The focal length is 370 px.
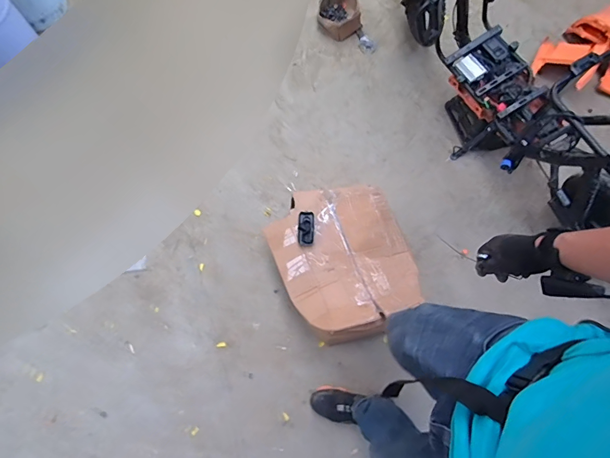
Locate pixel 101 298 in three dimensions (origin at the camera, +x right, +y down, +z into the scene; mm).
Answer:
(-731, 248, 1324)

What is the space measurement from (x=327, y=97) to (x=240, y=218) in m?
0.661

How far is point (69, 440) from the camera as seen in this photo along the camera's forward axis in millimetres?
1179

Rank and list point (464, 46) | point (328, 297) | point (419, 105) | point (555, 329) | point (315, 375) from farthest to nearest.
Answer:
point (419, 105) > point (464, 46) > point (315, 375) > point (328, 297) > point (555, 329)

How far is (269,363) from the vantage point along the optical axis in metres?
1.267

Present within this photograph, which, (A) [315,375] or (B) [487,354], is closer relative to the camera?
(B) [487,354]

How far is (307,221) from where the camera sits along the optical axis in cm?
118.3

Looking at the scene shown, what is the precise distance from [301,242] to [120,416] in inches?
32.03

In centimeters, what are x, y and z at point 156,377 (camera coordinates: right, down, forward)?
(-49.9, 49.9, 123.6)

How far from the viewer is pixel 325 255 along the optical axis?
117.3 cm

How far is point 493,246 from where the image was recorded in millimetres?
623

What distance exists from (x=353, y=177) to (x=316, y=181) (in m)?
0.150

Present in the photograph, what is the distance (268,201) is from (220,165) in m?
0.280

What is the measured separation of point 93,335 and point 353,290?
923mm

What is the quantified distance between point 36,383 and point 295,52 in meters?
1.617

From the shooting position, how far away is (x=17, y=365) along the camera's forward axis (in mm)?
1265

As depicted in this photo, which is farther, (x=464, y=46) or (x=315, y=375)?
(x=464, y=46)

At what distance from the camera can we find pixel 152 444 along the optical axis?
1.180m

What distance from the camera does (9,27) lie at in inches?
59.47

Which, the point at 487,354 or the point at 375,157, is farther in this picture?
the point at 375,157

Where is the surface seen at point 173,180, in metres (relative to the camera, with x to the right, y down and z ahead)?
(-0.549, -0.203, 1.538)

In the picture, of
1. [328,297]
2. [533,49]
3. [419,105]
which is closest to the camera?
[328,297]

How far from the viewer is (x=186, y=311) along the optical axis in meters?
1.312
